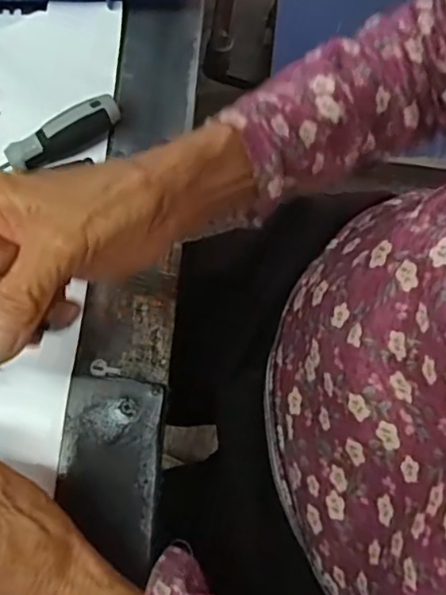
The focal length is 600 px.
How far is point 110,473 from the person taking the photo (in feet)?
1.027

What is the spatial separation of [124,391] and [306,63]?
0.198 metres

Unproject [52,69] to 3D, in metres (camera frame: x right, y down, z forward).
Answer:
(-0.118, -0.158, 0.392)

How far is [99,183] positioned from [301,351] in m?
0.160

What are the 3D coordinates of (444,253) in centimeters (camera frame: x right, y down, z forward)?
(9.0, -2.0, 27.1)

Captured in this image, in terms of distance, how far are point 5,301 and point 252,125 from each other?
0.452 feet

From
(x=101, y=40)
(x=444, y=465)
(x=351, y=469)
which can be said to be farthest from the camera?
(x=101, y=40)

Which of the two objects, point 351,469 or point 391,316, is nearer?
point 391,316

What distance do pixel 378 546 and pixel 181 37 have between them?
33.4cm

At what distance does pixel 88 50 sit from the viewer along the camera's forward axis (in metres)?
0.396

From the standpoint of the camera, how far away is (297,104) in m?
0.292

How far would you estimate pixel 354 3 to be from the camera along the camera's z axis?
1.186 meters

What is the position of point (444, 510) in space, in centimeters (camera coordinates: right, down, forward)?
(8.8, 8.6, 26.8)

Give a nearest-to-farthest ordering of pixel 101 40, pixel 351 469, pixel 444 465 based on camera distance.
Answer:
pixel 444 465
pixel 351 469
pixel 101 40

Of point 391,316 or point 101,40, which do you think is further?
point 101,40

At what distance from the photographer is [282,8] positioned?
120.0 centimetres

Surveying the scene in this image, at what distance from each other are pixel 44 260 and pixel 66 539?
108 mm

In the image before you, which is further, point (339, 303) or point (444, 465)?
point (339, 303)

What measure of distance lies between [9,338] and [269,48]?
117.1 centimetres

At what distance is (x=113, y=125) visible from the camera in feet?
1.236

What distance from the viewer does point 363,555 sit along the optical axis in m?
0.315

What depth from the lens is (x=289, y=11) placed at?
1.200 metres

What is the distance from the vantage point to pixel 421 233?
0.306 metres
